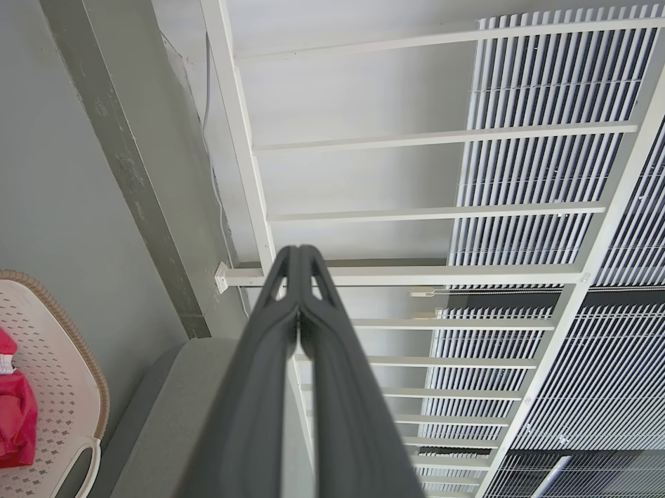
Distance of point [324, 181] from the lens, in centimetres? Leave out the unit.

107.5

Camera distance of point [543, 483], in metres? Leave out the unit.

1.800

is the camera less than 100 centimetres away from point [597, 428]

No.

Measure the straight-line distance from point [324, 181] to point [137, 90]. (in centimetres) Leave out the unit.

58.8

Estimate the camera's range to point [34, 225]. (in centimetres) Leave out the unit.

46.0

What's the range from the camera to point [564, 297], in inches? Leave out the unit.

39.9

